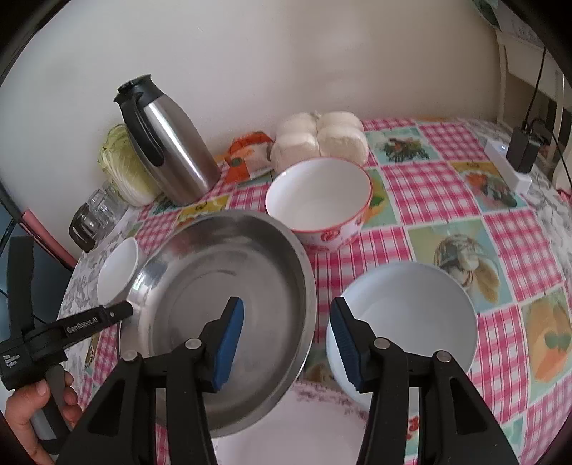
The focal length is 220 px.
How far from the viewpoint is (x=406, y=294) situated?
158 mm

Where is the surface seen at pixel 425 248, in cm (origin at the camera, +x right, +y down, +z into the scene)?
(15.7, 0.2, 20.8)

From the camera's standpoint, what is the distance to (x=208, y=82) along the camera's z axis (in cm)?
36.9

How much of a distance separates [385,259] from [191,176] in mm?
354

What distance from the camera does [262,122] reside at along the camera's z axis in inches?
17.98

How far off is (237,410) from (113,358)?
0.877 feet

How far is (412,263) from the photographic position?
0.153 metres

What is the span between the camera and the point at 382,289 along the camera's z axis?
16.5 cm

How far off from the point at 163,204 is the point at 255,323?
1.314ft

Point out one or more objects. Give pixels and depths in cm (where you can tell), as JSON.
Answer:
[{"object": "red-patterned bowl", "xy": [318, 200], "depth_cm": 27.8}, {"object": "charger", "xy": [518, 157]}, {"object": "plain white bowl", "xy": [411, 322], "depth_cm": 15.0}, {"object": "wide steel pan", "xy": [215, 286], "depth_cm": 22.8}, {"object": "white plate", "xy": [286, 429], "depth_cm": 14.2}]

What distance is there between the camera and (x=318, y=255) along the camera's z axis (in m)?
0.247

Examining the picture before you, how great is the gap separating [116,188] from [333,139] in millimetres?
478

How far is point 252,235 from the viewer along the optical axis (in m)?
0.231

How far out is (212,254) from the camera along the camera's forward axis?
0.826 ft

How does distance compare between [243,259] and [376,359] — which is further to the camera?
[243,259]

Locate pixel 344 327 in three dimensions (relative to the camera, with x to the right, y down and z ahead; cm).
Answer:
(2.6, 3.6, 8.9)

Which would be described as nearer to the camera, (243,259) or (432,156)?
(243,259)

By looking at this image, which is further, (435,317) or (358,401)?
(435,317)
